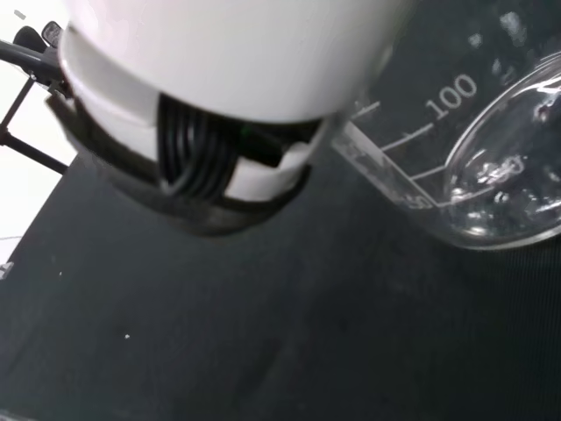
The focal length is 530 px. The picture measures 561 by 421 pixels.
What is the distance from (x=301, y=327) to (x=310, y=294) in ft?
0.035

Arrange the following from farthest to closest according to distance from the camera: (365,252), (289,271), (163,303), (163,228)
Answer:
(163,228) → (163,303) → (289,271) → (365,252)

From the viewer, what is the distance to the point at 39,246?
0.470 metres

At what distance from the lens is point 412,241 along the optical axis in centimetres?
14.0

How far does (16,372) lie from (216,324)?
0.194 metres

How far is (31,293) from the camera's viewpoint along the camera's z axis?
1.288ft

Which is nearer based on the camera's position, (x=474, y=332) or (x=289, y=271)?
(x=474, y=332)

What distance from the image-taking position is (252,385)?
154 millimetres

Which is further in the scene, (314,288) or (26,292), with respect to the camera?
(26,292)

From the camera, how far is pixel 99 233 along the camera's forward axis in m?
0.355

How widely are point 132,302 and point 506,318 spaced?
0.184 m

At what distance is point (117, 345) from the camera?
0.236m

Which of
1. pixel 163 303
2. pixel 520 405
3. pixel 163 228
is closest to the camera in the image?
pixel 520 405

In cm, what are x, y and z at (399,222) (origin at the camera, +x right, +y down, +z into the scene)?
(3.2, 0.3, 14.8)

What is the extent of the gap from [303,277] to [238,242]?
0.164 ft

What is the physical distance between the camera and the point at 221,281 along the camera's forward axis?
0.661 ft

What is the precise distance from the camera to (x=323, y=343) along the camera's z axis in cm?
14.3

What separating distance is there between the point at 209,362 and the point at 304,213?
0.194 ft

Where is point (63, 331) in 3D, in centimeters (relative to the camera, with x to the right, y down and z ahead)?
(-12.0, 6.6, 29.7)

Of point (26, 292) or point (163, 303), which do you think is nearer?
point (163, 303)

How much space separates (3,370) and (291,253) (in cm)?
25.3

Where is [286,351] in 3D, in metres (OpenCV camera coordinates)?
(0.001, 0.040, 0.152)

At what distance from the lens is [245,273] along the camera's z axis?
0.192m
